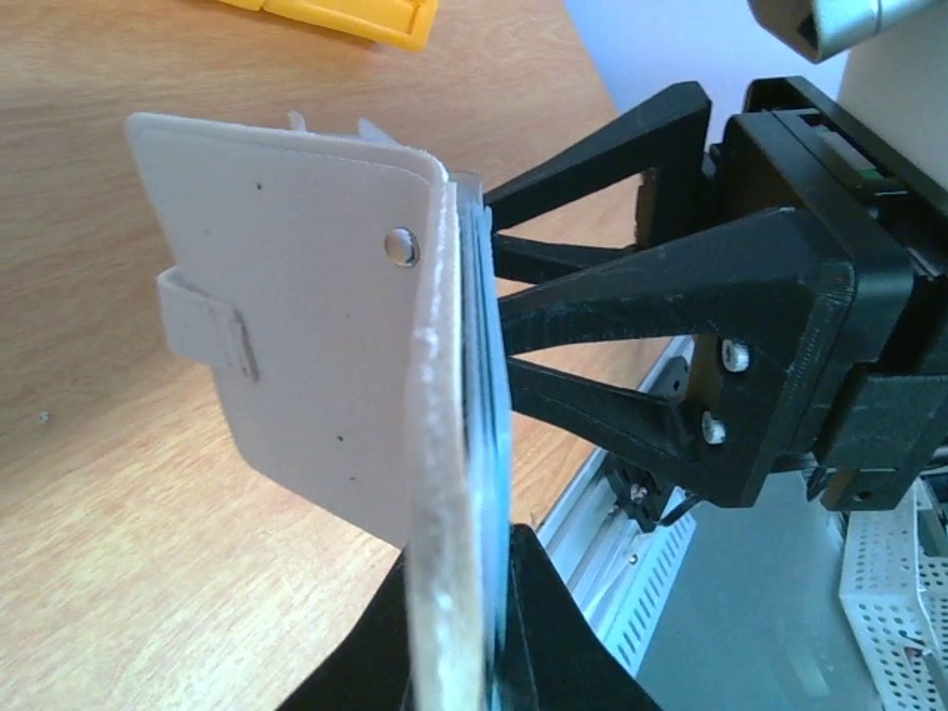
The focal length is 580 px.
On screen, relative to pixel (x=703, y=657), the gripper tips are higher.
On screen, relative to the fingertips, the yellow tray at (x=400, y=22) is higher.
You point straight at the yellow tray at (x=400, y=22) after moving 0.051 metres to the left and 0.100 metres up.
